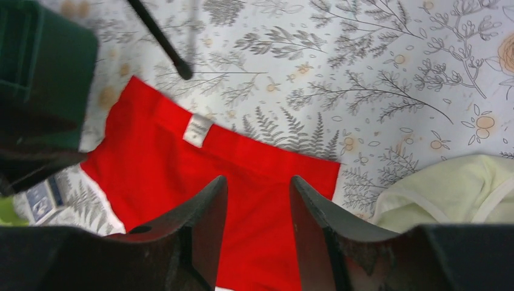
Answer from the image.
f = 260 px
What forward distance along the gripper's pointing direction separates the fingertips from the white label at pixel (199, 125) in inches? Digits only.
6.2
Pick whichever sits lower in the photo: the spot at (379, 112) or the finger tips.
the finger tips
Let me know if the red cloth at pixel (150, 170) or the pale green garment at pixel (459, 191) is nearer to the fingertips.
pale green garment
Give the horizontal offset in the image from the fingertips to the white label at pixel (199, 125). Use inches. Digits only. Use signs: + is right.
-3.0
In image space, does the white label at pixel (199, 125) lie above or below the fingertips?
above
